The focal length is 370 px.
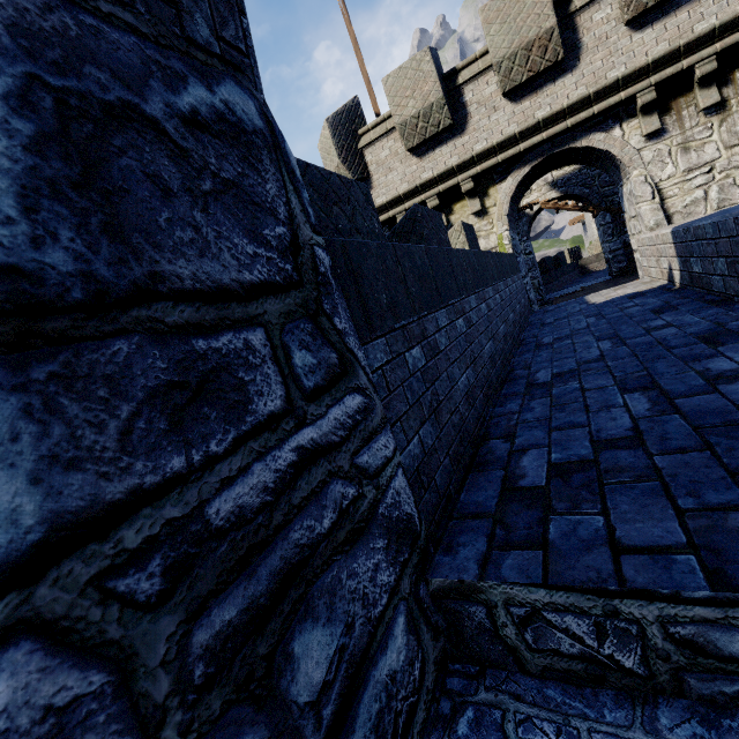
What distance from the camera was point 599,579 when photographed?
1441 mm

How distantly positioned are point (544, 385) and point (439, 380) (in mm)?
1887

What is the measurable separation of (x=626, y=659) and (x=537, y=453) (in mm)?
1279

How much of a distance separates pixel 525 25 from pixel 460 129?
2.25 metres

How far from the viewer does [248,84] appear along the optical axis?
150 centimetres

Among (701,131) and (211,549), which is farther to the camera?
(701,131)

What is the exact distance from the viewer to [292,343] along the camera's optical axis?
1.35 m

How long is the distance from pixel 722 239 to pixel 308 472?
5.77 m

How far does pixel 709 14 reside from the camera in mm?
7188

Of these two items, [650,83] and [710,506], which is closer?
[710,506]

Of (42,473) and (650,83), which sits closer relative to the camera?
(42,473)

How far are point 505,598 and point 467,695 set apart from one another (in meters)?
0.49

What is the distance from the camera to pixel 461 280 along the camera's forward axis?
157 inches

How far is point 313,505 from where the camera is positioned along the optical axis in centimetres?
125

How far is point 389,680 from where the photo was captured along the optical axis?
137 centimetres

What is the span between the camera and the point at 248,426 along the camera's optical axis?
43.1 inches

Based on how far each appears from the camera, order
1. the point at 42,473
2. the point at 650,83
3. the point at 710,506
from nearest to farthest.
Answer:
the point at 42,473 → the point at 710,506 → the point at 650,83

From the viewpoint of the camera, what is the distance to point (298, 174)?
1691 millimetres

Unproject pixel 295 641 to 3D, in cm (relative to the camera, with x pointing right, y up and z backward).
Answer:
(-21, -78, -105)

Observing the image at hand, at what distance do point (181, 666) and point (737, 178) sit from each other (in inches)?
470

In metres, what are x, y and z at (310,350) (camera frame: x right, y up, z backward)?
(-0.23, 0.07, -1.43)

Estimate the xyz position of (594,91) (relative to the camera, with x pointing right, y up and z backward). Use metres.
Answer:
(4.98, 6.15, -8.19)

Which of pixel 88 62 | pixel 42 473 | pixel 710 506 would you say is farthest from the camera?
pixel 710 506
